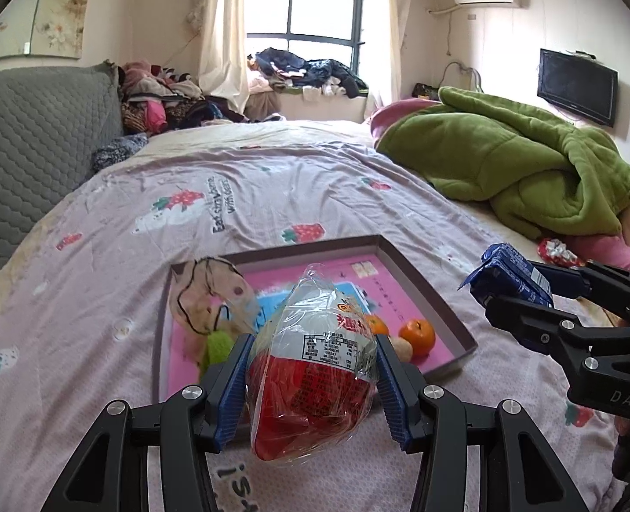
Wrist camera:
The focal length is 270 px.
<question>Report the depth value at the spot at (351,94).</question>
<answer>Its depth is about 252.6 centimeters.</answer>
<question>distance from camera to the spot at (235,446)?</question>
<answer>Roughly 17.2 centimeters.</answer>
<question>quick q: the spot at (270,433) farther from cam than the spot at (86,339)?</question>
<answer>No</answer>
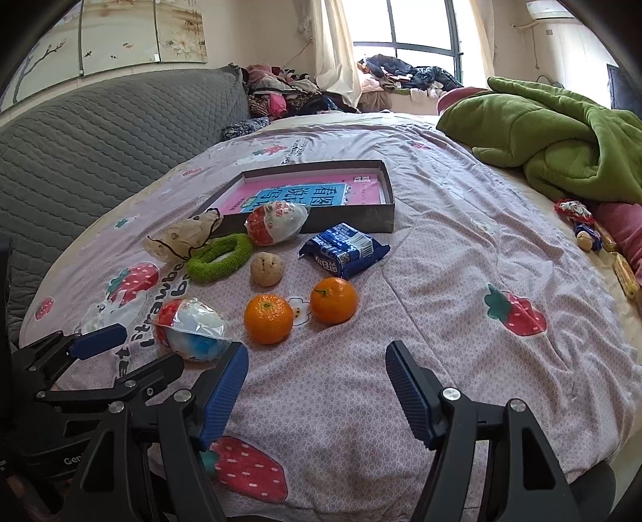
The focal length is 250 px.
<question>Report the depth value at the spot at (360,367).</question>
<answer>Its depth is about 16.6 centimeters.</answer>
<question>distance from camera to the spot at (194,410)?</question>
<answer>Roughly 6.8 centimeters.</answer>
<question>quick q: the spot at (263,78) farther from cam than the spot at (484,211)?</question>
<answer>Yes</answer>
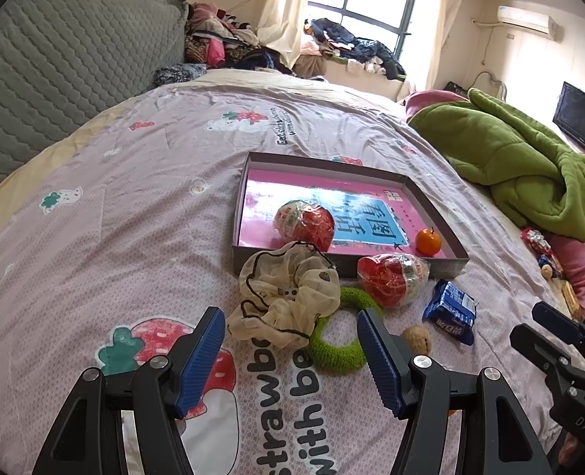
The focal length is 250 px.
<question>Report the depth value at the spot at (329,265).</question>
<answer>Its depth is about 21.4 centimeters.</answer>
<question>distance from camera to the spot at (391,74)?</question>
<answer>Roughly 233.0 centimeters.</answer>
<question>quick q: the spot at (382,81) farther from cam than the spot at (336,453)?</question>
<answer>Yes</answer>
